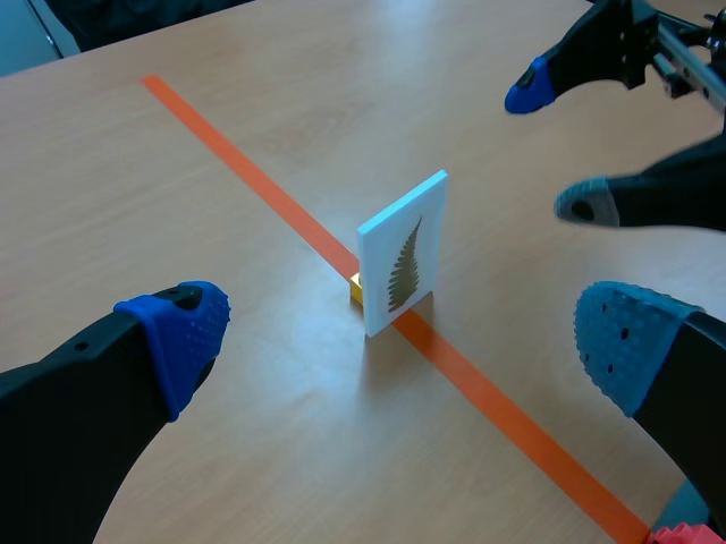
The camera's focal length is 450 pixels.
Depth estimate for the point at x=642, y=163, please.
40.8 cm

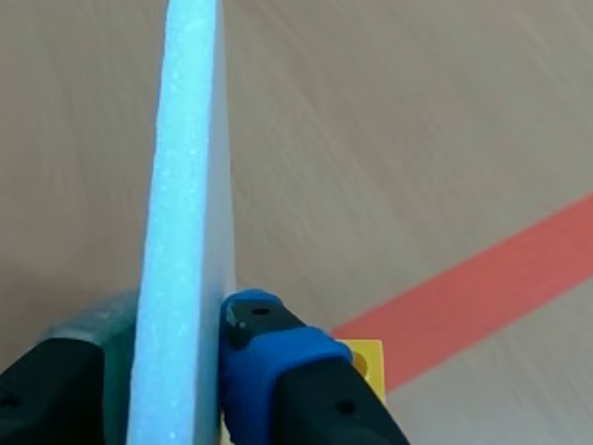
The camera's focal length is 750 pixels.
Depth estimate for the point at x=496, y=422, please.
18.6 cm

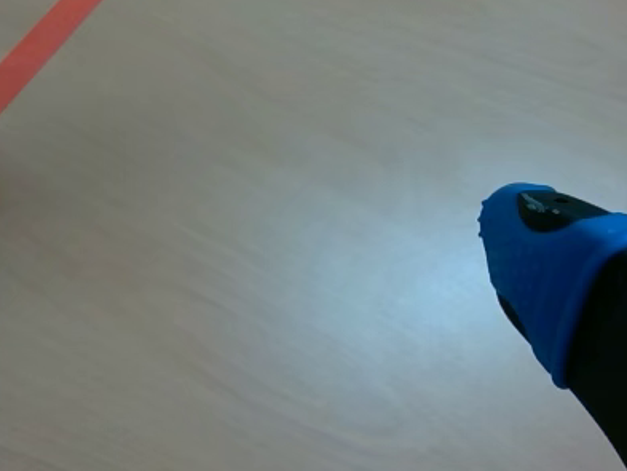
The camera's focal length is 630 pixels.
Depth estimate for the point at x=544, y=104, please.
36.5 cm

